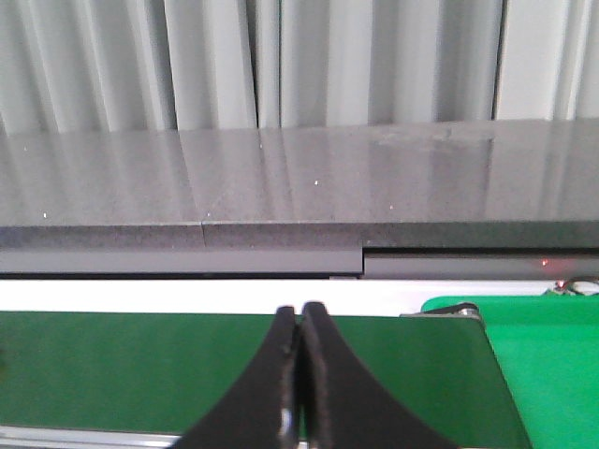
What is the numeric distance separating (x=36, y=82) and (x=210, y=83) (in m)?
0.42

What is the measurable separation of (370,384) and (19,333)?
1.627 feet

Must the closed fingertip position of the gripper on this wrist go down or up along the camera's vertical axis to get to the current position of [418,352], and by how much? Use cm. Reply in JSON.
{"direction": "down", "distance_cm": 8.8}

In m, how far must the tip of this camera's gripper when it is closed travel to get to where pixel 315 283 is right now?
0.52

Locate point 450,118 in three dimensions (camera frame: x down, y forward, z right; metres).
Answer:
(-0.228, 1.087, 0.348)

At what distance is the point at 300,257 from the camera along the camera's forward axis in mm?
640

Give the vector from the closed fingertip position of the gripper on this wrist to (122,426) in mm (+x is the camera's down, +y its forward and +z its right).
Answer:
(129, 235, -138)

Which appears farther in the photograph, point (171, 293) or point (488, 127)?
point (488, 127)

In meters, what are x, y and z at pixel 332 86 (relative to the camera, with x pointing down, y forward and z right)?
(-0.295, 1.054, 0.068)

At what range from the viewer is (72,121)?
44.76 inches

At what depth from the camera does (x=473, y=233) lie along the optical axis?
587 mm

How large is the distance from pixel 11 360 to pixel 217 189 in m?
0.38

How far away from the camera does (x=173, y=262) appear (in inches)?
25.99

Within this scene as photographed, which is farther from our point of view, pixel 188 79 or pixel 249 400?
pixel 188 79

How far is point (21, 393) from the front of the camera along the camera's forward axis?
0.39m

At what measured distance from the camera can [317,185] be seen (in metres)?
0.73

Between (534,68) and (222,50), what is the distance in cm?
69.3

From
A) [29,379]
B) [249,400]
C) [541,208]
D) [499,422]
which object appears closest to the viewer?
[249,400]

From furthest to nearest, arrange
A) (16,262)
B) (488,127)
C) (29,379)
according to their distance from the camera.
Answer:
(488,127), (16,262), (29,379)

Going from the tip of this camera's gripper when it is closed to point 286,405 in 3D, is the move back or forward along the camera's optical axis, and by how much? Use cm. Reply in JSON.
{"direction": "back", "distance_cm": 4.5}

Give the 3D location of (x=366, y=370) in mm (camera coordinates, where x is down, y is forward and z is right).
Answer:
(28, 83, 11)

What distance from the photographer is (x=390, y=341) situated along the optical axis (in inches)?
16.38

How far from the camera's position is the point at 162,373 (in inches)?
15.76

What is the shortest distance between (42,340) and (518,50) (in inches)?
40.38

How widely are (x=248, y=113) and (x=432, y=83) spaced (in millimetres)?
430

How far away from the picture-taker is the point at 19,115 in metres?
1.15

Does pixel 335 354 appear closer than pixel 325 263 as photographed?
Yes
